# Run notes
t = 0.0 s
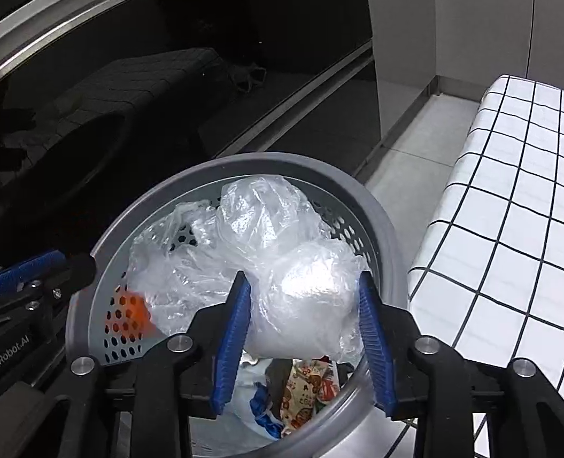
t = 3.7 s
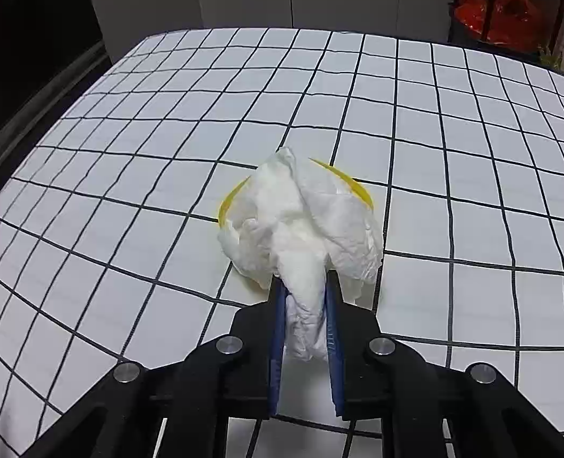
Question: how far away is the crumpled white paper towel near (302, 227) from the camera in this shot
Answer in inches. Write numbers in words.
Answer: Five inches

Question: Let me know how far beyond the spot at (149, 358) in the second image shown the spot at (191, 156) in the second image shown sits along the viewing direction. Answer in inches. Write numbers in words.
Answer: Three inches

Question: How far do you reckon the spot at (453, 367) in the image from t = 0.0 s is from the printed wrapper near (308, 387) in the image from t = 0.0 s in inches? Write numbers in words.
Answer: Eleven inches

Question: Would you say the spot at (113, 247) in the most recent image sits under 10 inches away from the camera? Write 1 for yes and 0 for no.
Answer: 1

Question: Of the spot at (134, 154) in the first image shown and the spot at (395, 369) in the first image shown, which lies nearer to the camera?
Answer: The spot at (395, 369) in the first image shown

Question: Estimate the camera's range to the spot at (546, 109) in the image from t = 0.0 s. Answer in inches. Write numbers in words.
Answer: Eleven inches

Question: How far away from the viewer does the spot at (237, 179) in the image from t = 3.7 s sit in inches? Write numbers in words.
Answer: Eight inches

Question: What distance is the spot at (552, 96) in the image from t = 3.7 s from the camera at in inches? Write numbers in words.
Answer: Ten inches

